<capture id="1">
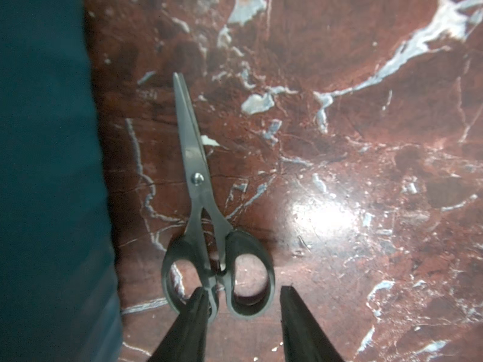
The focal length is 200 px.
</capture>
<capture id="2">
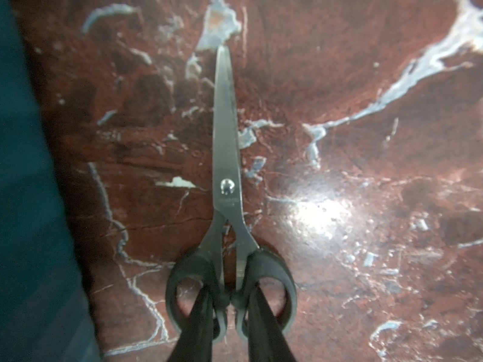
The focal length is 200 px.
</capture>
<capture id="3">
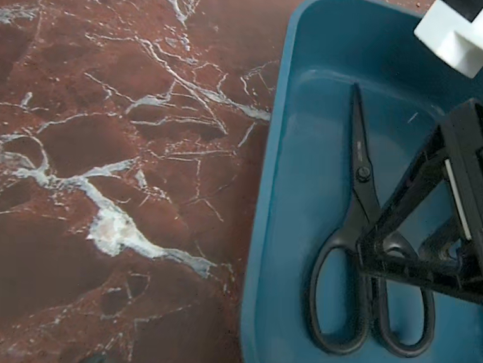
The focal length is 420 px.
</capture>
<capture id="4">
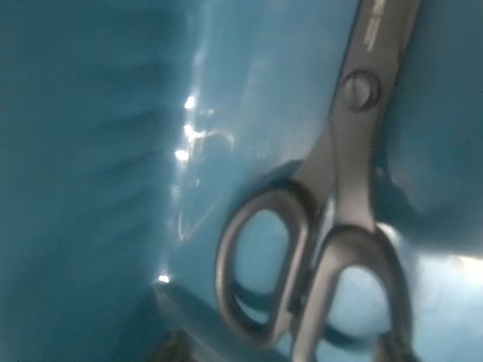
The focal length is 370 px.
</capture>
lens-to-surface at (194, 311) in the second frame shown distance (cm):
7.4
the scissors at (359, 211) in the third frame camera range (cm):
26.4
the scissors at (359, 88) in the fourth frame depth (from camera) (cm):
9.4
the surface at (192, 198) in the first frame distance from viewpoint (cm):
9.5
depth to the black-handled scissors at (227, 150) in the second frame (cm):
7.1
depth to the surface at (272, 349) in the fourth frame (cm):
15.9
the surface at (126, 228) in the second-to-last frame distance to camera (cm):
24.6
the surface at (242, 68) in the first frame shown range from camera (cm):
7.9
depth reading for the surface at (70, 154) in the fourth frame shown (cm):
11.0
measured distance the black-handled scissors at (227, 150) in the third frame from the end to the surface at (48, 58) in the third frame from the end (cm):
6.2
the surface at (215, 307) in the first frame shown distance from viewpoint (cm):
11.3
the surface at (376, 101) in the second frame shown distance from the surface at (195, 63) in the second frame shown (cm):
5.9
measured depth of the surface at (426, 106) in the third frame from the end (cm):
6.9
